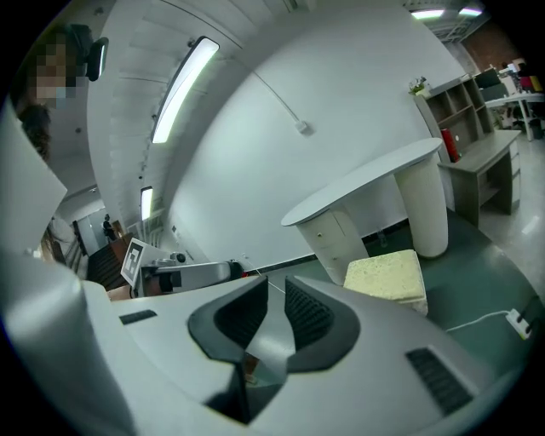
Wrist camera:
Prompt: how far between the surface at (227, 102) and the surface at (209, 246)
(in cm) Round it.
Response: The distance separating the surface at (227, 102) and the surface at (209, 246) is roughly 246 cm.

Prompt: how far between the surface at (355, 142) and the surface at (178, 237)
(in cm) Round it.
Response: The distance separating the surface at (355, 142) and the surface at (178, 237) is roughly 413 cm.

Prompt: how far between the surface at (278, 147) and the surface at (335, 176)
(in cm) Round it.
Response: The distance separating the surface at (278, 147) and the surface at (335, 176) is roughly 61 cm.

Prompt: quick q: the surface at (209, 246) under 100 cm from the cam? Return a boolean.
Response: false

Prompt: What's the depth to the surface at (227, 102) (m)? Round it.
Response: Along the camera's viewing axis, the surface at (227, 102) is 1.16 m out.

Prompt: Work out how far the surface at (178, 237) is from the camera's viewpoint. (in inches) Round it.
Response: The range from the camera to the surface at (178, 237) is 119 in.

